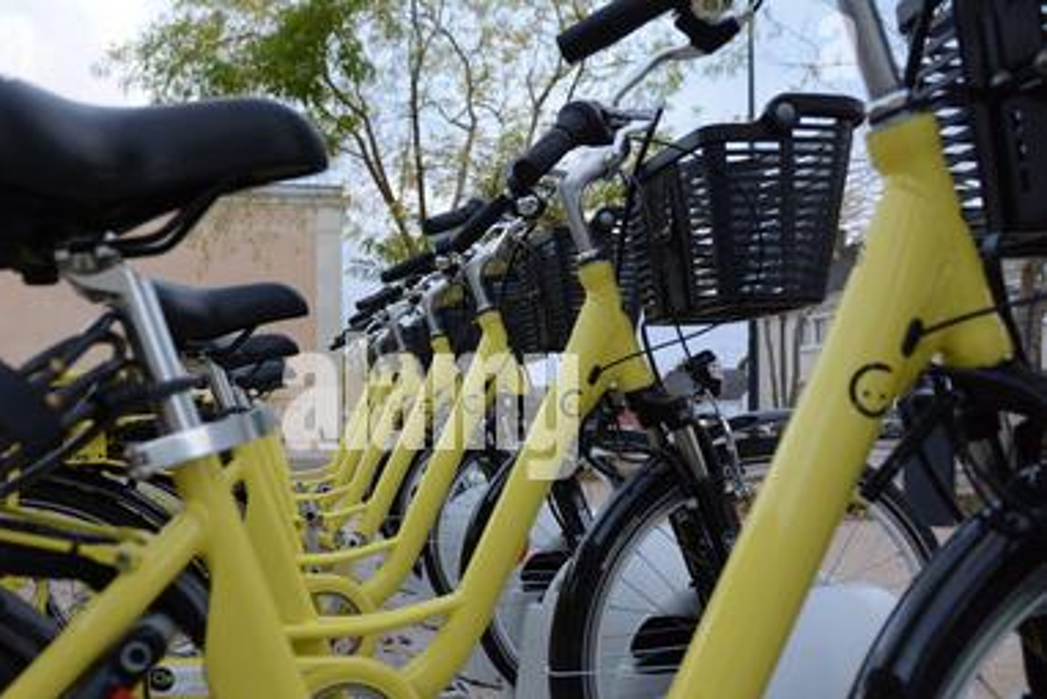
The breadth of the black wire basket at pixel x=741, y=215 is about 33 cm.
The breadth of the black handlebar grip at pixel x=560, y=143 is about 3 cm.
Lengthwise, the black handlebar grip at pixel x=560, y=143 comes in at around 14 cm.
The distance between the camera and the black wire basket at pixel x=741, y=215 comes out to 204 cm.
